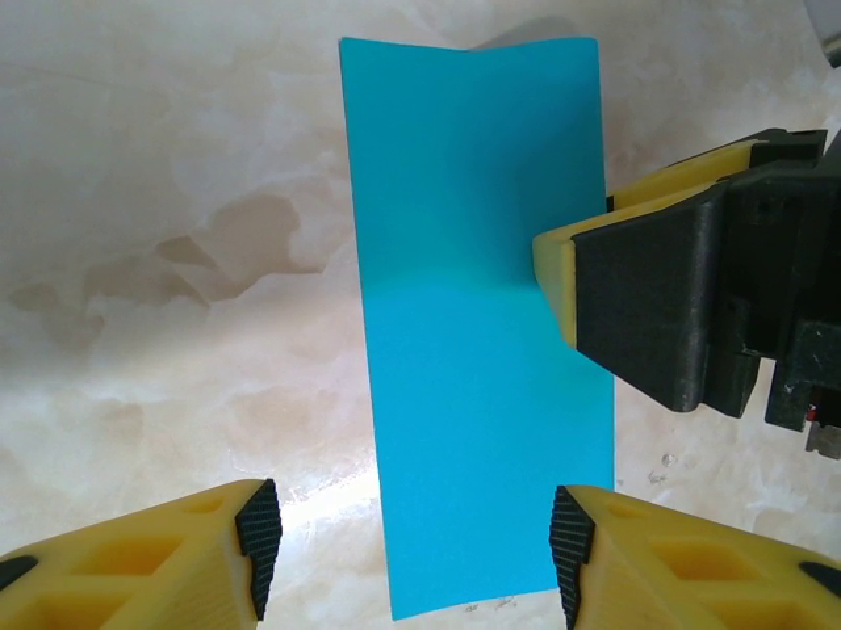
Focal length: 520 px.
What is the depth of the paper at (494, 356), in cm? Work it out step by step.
Actual size ≈ 20.5 cm
Endpoints: (469, 52), (514, 593)
Size in pixels = √((514 − 469)² + (593 − 52)²) = 543 px
Depth = focal length × actual size / size in pixels = 520 × 20.5 / 543 = 19.6 cm
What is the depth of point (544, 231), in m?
0.189
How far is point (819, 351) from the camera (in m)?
0.106
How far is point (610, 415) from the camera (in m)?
0.211
